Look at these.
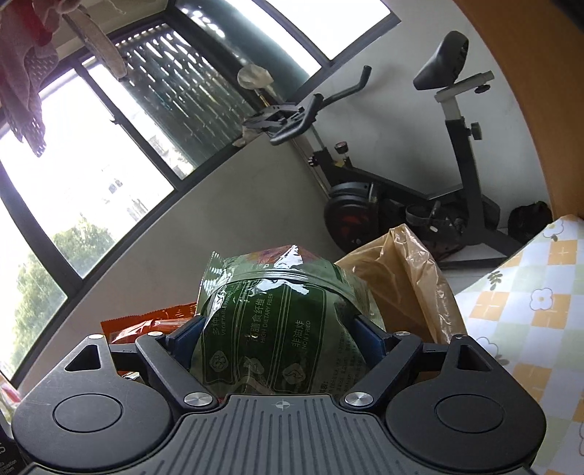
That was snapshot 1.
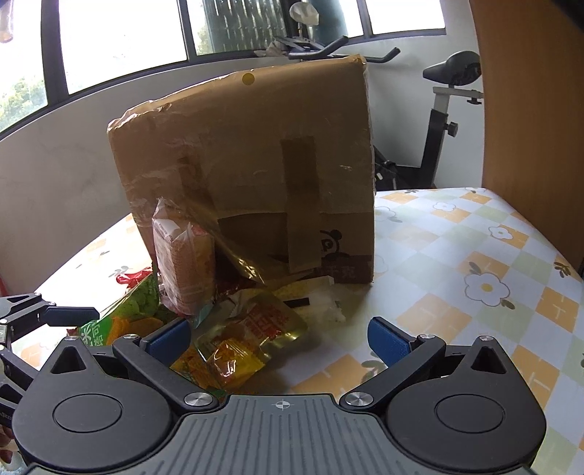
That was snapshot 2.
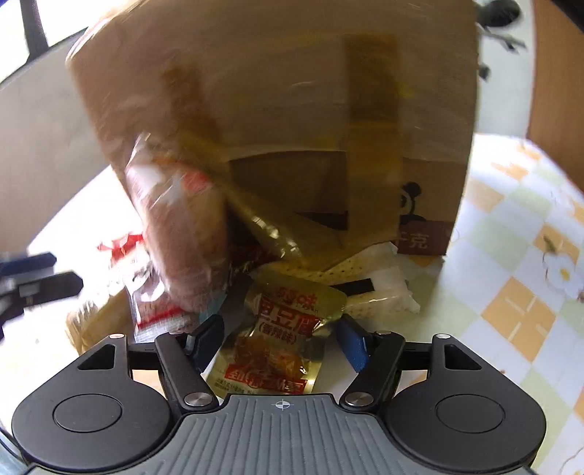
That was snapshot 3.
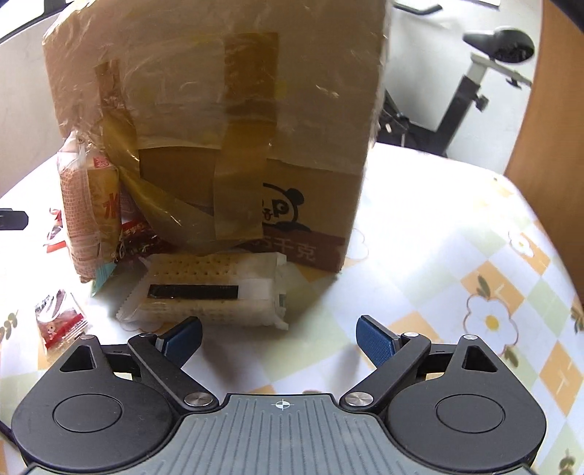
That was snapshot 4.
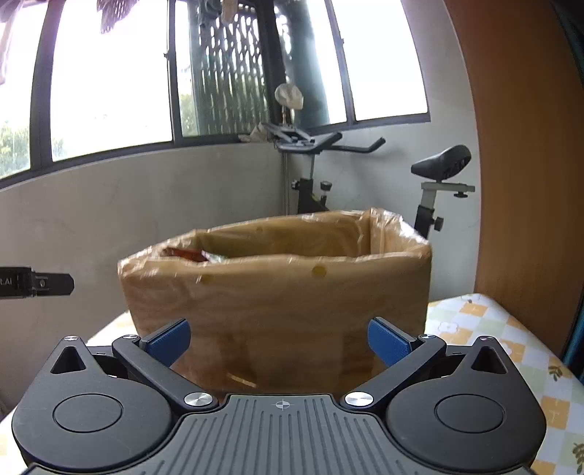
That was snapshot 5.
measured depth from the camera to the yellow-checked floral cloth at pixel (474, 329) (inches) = 15.8
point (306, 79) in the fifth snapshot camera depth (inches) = 66.3
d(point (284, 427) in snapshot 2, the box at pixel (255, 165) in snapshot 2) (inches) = 9.3
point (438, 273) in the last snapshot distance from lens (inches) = 45.4
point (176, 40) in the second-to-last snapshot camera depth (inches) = 4.4
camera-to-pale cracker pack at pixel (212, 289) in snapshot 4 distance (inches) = 6.8
